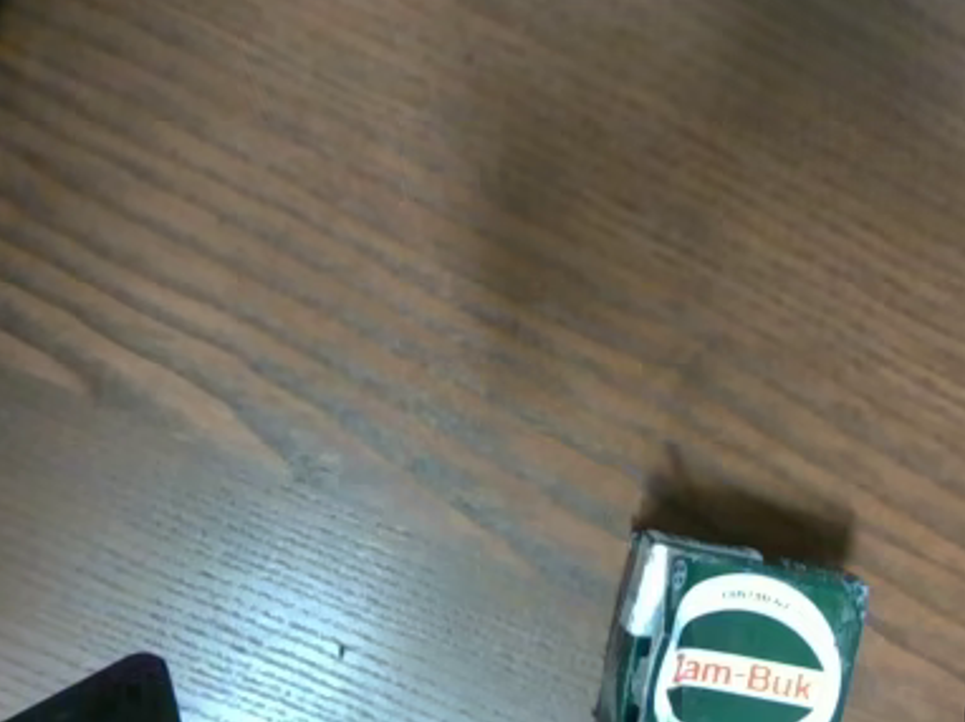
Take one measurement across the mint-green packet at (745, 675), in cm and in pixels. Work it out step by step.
Real span ≈ 6.5 cm
Endpoints: (611, 647), (845, 697)
Span in the image = √((845 − 611)² + (697 − 647)²) = 239 px
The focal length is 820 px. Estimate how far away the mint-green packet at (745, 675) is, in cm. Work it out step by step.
Depth = focal length × real span / span in the image = 820 × 6.5 / 239 = 22.3 cm
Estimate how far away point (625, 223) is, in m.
0.237
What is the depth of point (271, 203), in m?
0.229
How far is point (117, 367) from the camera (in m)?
0.228
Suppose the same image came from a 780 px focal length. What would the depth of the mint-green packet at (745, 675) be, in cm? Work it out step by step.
Depth = focal length × real span / span in the image = 780 × 6.5 / 239 = 21.2 cm
